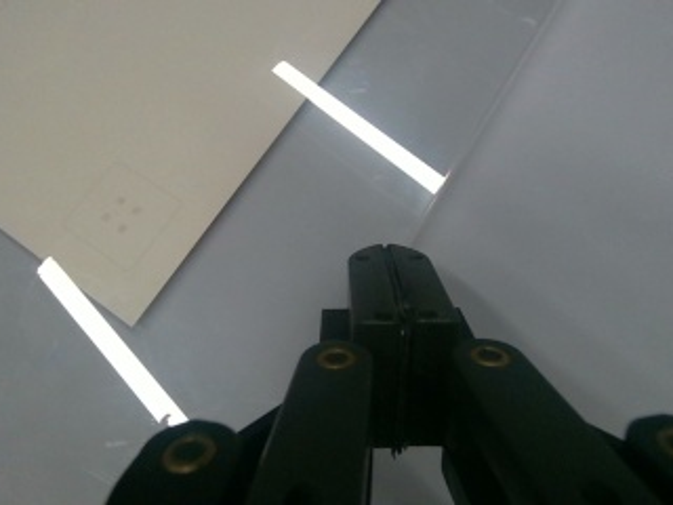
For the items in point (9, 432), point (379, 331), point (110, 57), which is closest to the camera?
point (379, 331)

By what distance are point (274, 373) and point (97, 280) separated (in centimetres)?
6.6

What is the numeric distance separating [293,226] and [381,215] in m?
0.028

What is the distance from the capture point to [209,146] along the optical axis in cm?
15.3

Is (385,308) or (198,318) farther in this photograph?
(198,318)

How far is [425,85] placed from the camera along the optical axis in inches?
6.02

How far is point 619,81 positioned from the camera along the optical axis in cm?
14.7

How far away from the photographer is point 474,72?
0.501 feet

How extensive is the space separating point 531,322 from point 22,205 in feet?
0.541

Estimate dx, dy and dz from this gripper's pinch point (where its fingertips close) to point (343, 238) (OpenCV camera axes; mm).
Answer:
(-8, -11, 28)

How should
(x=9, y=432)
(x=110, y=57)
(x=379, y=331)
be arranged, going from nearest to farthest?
(x=379, y=331) < (x=9, y=432) < (x=110, y=57)

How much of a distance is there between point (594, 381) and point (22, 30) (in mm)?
228

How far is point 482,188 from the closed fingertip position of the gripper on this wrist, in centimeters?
5.2

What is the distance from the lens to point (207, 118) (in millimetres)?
156

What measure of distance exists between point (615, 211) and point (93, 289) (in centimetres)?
16.0

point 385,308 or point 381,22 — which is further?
point 381,22

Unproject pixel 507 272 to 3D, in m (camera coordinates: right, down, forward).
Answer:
(0.050, 0.006, 0.132)

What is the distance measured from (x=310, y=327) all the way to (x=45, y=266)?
3.59 inches

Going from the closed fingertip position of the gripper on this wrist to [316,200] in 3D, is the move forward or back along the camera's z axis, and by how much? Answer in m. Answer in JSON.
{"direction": "forward", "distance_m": 0.033}

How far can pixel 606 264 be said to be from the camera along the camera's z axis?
0.130 metres

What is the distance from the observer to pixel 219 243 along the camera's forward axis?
0.144 m

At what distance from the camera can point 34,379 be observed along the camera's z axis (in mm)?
136

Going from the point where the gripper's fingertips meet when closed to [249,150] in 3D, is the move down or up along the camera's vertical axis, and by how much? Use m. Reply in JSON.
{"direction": "up", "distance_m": 0.040}

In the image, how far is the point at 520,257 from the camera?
0.437ft

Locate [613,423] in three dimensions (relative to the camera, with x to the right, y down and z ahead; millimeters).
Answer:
(73, 45, 118)

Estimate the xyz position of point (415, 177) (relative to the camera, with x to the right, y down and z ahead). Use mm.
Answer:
(25, -24, 144)

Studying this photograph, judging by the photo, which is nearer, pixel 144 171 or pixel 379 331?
pixel 379 331
